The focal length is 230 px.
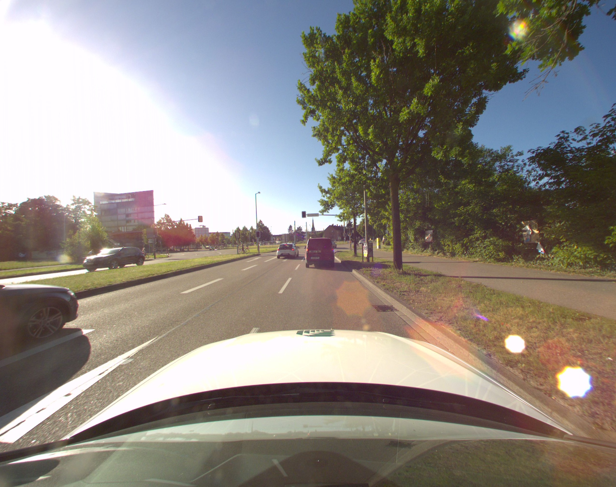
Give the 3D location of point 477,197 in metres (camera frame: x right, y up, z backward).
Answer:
(8.12, 2.15, -11.30)

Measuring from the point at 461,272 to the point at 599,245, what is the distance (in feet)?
11.4

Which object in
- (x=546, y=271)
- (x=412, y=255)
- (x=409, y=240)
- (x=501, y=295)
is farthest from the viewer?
(x=409, y=240)

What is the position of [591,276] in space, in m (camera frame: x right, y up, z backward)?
(7.78, -0.95, -6.43)

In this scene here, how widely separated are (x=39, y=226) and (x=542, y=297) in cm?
8504

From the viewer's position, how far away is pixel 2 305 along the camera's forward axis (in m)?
3.27

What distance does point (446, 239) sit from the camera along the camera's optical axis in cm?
1324

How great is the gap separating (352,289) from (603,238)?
6701 mm

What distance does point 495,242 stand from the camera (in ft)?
33.3

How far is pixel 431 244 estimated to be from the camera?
16.8 metres

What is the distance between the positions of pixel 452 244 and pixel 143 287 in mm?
15119

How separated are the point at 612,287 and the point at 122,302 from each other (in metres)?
12.1

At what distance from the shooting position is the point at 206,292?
288 inches

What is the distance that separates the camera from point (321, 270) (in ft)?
40.0

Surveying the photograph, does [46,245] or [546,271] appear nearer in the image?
[546,271]

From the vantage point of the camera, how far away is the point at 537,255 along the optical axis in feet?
28.4

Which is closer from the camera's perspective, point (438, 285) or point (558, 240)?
point (438, 285)

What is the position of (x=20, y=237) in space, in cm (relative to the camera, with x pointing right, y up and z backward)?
(-6390, 90, -5054)

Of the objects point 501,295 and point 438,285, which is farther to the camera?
point 438,285

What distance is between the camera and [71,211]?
56859 mm

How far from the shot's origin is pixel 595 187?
6.44 m

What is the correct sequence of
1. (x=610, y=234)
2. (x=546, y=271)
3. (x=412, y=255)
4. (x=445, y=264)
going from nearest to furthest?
(x=610, y=234), (x=546, y=271), (x=445, y=264), (x=412, y=255)

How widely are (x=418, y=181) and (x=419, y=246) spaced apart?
1035 centimetres
